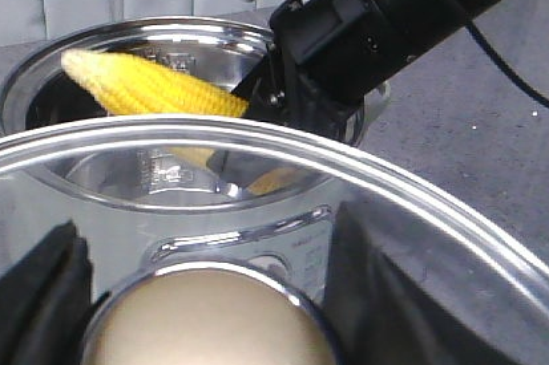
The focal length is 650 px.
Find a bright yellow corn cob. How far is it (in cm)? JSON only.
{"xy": [148, 86], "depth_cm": 42.1}
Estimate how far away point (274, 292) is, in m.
0.097
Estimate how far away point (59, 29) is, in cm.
77.7
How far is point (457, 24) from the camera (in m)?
0.331
